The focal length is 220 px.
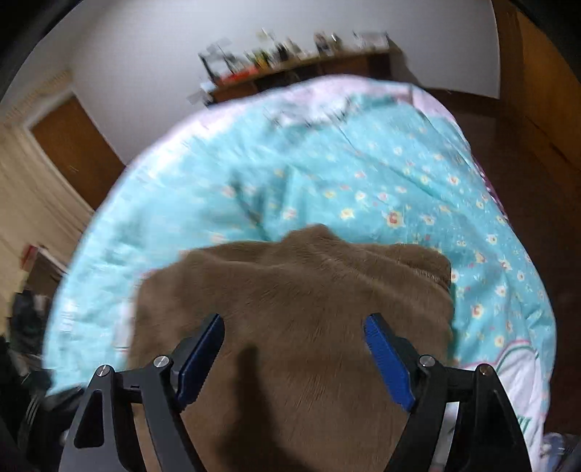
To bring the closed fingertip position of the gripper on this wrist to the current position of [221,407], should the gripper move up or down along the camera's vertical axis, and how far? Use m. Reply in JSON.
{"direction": "down", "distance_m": 0.049}

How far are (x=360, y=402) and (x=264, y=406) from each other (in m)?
0.05

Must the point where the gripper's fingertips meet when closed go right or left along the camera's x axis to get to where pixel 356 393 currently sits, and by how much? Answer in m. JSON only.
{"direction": "right", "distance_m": 0.032}

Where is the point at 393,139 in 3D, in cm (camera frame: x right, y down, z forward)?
(16.0, -18.8, 30.1)

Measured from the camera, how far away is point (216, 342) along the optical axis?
97 mm

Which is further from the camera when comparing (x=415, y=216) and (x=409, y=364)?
(x=415, y=216)

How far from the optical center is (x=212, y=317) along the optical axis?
0.10 m

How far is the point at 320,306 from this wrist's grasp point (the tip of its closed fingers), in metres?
0.02

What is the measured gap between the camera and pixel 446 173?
234 millimetres

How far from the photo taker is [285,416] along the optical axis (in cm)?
9.9

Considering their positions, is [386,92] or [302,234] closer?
[302,234]

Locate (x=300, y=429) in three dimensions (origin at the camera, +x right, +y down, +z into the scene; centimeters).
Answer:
(0.4, 9.2, 9.4)

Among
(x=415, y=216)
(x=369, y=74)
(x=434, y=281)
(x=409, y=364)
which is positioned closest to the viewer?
(x=409, y=364)

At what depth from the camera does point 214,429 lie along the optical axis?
3.70 inches

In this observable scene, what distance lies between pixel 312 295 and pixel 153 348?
0.390 feet

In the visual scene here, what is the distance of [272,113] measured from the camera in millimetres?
468

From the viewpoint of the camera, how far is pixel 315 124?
40.9 centimetres

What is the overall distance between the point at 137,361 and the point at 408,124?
493 mm

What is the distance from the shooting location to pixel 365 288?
138 millimetres

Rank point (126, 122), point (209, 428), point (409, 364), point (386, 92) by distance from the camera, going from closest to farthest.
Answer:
1. point (409, 364)
2. point (209, 428)
3. point (386, 92)
4. point (126, 122)

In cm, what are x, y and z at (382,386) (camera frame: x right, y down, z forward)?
(4.8, 7.1, 10.1)

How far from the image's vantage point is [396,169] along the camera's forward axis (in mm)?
259

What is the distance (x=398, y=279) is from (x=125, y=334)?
1.198 feet

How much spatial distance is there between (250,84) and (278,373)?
6.948 ft

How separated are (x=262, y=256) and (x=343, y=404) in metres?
0.12

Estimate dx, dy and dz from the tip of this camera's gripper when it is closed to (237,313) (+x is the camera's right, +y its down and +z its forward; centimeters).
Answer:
(-3.7, -0.1, 0.7)

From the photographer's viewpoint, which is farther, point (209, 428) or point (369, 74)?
point (369, 74)
